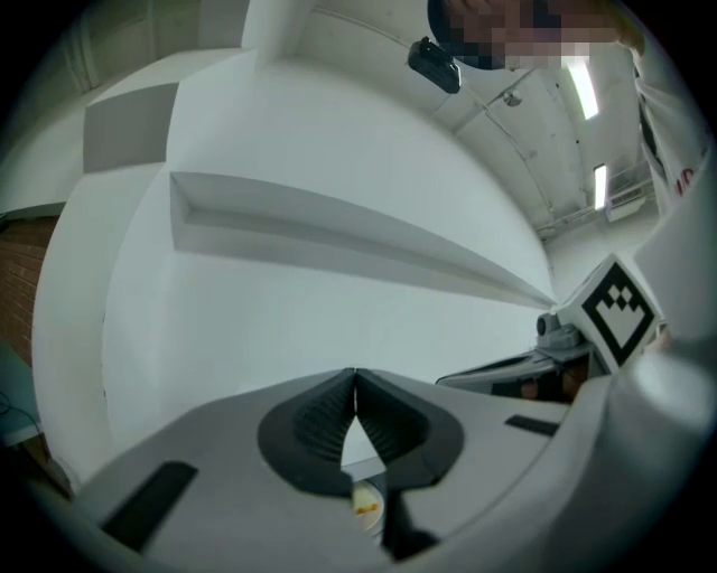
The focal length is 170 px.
Prompt: Compute the norm of the vector from point (449, 308) to point (438, 355). Answer in cm. Number only.
Response: 22.6

Prompt: Estimate the camera's range to point (449, 308). Answer in cm. Number only.
Response: 72.7

Prompt: what is distance of point (438, 355) to the camera
Answer in cm. Number only.
Response: 63.8

Prompt: So how far is point (305, 152) from point (277, 190) (cm)? Number only.
Response: 14.6

Prompt: what depth is point (277, 190) at
Answer in cm. Number only.
Response: 36.5

Prompt: How far does point (305, 152) lie from the point of view of this shot (cm)? Number only.
Response: 38.6

Prompt: How much distance separates the camera from point (268, 264) (cm)? Number only.
Response: 44.8

Prompt: which of point (385, 180) and point (406, 148) does the camera see from farther away
Response: point (406, 148)

